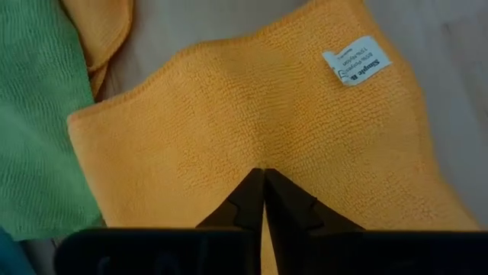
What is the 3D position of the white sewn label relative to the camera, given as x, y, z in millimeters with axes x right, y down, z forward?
(53, -37, 113)
